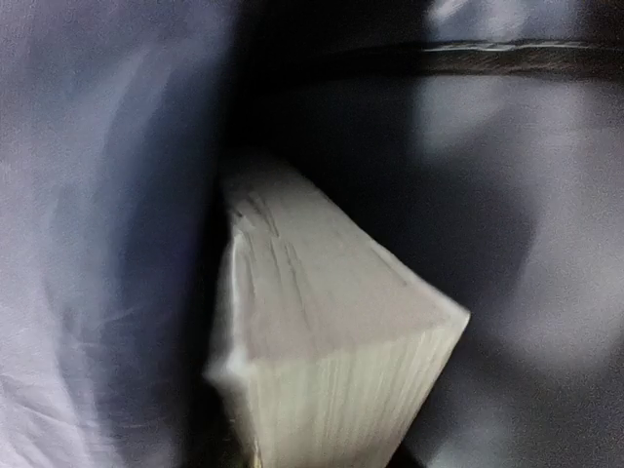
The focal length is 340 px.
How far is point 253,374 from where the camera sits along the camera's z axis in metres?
0.046

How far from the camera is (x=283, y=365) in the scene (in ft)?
0.152

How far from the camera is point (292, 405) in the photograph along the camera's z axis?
0.163ft

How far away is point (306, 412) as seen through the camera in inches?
2.01

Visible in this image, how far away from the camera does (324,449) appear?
5.6 cm

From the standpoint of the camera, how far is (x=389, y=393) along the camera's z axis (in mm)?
56

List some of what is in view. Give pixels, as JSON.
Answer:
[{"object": "thick book", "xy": [327, 331]}]

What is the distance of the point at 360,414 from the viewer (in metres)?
0.055
